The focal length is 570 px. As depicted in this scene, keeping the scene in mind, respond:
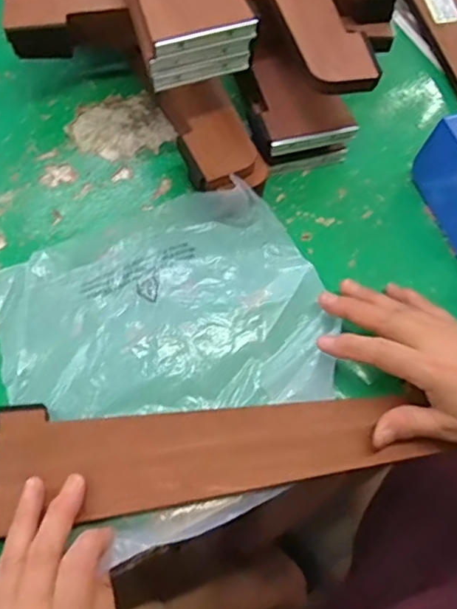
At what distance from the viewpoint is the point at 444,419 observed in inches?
15.46

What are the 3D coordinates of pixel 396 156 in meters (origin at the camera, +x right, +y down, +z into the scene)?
(0.160, -0.142, 0.538)

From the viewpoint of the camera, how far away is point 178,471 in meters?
0.40

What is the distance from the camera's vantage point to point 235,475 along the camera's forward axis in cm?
40.4

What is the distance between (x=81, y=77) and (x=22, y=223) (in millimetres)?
179

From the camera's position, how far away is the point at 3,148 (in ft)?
1.68

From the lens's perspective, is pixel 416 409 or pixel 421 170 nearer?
pixel 416 409

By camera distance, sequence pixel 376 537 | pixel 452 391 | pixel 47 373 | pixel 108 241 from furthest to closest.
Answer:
1. pixel 376 537
2. pixel 108 241
3. pixel 47 373
4. pixel 452 391

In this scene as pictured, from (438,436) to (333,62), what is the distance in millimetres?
286

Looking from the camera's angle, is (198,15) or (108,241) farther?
(108,241)

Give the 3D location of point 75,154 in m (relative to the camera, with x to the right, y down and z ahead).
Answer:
(-0.142, -0.140, 0.516)

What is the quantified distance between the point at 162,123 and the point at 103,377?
255mm

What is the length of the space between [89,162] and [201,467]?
0.943 feet

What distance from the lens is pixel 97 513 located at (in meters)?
0.38

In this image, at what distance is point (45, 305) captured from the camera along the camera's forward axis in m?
0.45

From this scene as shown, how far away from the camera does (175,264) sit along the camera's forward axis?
46.7 centimetres

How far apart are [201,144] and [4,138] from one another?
7.52 inches

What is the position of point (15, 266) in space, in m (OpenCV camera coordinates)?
(-0.173, -0.031, 0.458)

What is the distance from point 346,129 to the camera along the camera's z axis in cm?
49.1

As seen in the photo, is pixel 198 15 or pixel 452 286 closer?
pixel 198 15

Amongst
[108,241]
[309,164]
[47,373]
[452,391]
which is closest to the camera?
[452,391]

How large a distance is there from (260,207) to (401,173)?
0.487 feet

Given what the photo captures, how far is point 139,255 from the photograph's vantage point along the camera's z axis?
470mm
